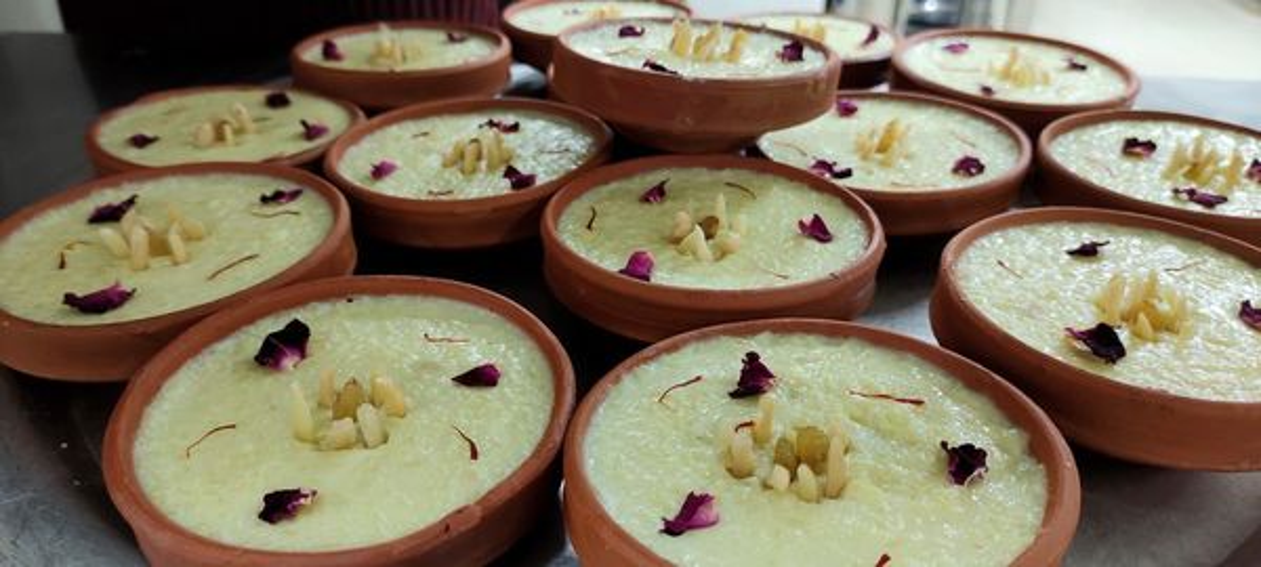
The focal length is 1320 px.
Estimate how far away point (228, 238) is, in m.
0.440
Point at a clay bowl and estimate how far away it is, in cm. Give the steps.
Pixel: (698, 303)
Edges: (543, 265), (875, 269)
Size in the image = √((875 - 543)² + (269 - 265)²) = 332 px
Real size ≈ 10.3 cm
Distance = focal length · real size / size in the image = 1320 · 10.3 / 332 = 41.0 cm
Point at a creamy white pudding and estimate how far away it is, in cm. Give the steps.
Pixel: (387, 427)
Edges: (135, 469), (551, 376)
Size in the image = √((551 - 135)² + (469 - 376)²) = 426 px
Real size ≈ 11.5 cm
Distance = focal length · real size / size in the image = 1320 · 11.5 / 426 = 35.6 cm
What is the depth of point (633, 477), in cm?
33.8
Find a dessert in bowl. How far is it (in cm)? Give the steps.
Pixel: (707, 244)
Edges: (543, 244), (883, 244)
Size in the image = 883 - 543 = 340 px
Real size ≈ 11.3 cm
Distance = focal length · real size / size in the image = 1320 · 11.3 / 340 = 43.9 cm
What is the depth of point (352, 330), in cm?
39.5
